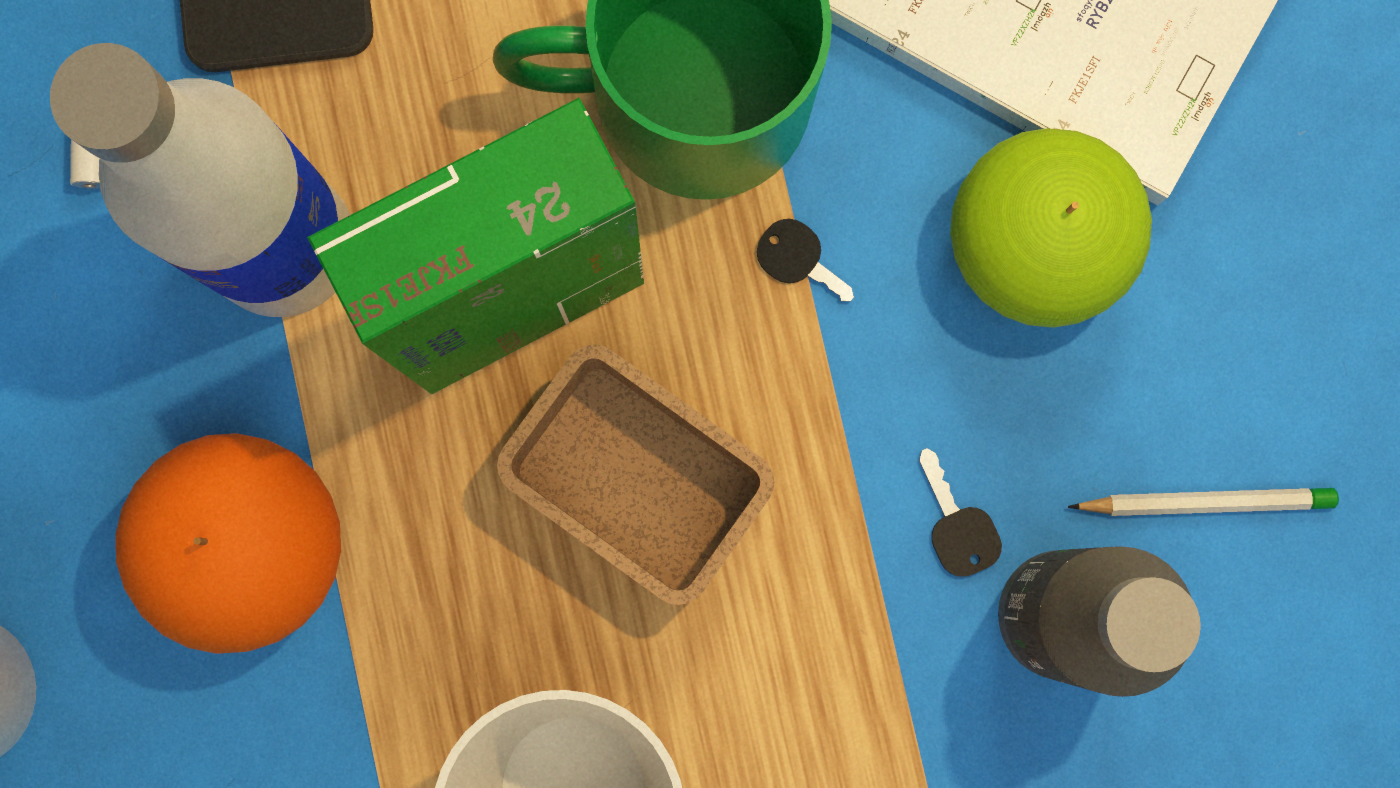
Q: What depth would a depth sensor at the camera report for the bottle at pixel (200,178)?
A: Looks like 22.6 inches.
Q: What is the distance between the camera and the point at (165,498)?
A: Approximately 26.3 inches.
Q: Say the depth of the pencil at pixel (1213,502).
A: Close to 29.0 inches.
